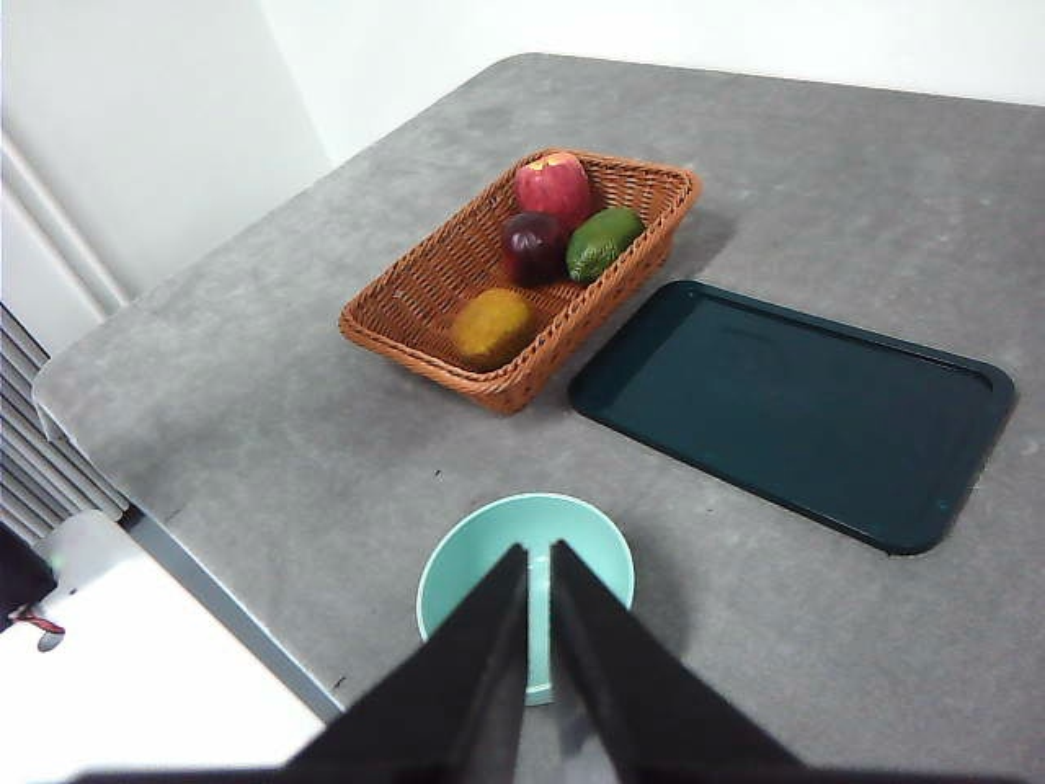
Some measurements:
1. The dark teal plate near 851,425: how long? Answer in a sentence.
From one end to the other, the dark teal plate near 851,425 is roughly 267 mm.
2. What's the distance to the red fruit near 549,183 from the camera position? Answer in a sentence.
The red fruit near 549,183 is at a depth of 649 mm.
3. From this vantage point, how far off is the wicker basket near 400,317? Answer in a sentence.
The picture puts the wicker basket near 400,317 at a depth of 635 mm.
